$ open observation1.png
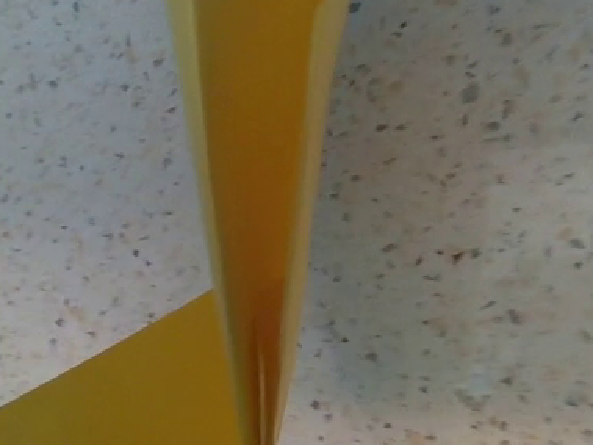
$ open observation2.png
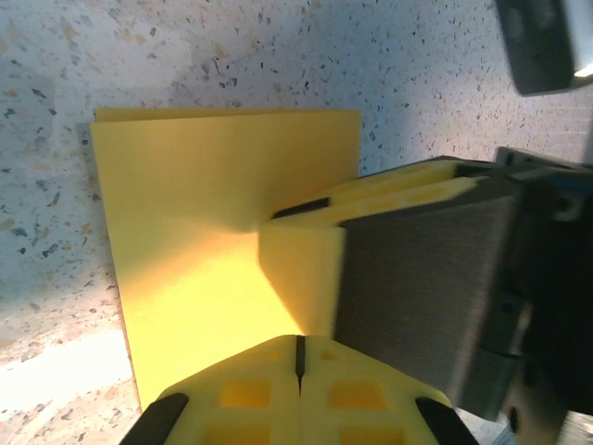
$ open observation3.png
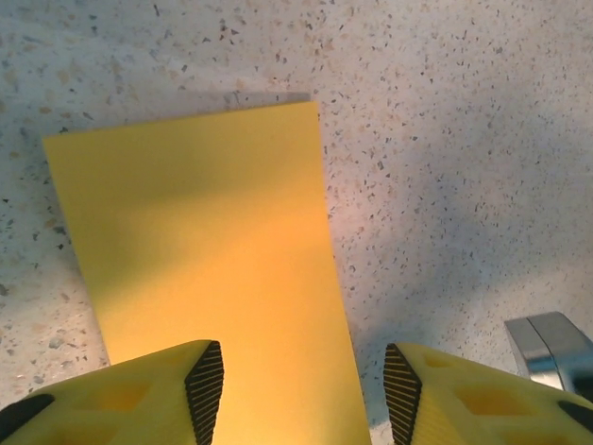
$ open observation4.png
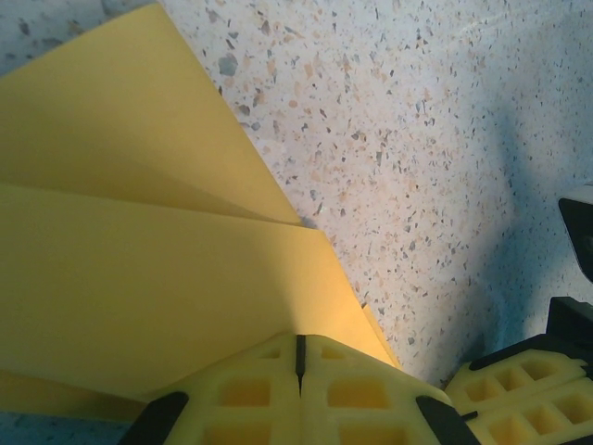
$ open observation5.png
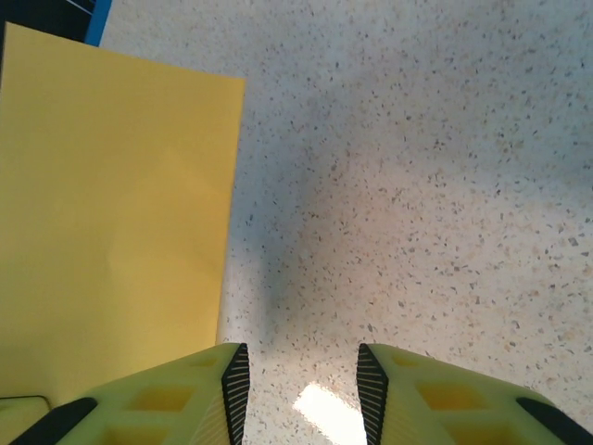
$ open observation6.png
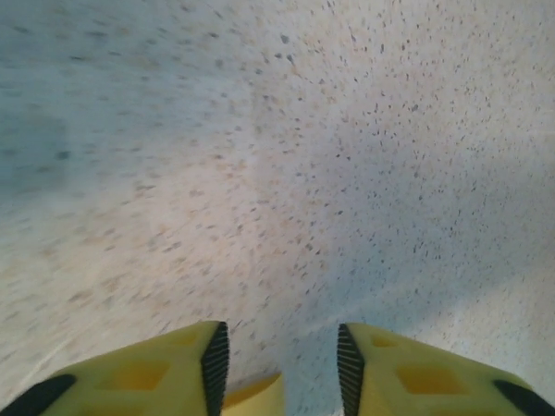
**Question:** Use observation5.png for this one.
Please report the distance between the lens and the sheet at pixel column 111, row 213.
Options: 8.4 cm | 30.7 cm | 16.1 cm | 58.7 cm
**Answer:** 16.1 cm

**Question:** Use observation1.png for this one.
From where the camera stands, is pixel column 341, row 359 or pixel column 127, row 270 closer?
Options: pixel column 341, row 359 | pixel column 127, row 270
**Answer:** pixel column 341, row 359

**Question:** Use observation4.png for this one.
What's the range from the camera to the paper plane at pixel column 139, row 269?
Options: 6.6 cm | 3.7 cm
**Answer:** 6.6 cm

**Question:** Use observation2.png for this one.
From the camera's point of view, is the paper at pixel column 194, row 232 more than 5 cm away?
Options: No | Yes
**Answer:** Yes

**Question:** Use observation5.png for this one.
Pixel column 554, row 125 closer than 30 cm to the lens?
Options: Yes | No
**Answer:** Yes

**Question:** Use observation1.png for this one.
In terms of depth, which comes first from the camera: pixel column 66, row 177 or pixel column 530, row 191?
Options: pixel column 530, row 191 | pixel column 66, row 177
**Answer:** pixel column 530, row 191

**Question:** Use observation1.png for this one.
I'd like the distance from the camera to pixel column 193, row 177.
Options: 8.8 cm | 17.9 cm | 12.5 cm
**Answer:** 17.9 cm

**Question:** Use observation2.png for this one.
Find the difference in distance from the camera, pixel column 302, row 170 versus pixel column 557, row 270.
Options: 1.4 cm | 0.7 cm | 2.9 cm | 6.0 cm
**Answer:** 6.0 cm

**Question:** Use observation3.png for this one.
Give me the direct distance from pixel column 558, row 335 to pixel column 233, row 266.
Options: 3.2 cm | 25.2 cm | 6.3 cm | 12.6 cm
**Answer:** 12.6 cm

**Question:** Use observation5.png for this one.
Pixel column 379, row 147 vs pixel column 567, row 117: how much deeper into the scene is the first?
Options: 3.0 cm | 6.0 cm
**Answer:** 6.0 cm

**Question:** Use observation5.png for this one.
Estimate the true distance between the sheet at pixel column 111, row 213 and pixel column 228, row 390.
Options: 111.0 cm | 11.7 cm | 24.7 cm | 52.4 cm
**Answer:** 11.7 cm

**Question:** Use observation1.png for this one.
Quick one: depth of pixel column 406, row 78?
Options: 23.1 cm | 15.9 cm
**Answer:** 15.9 cm

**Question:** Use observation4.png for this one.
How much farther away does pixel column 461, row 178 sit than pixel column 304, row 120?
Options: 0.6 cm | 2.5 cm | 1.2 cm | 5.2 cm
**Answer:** 5.2 cm

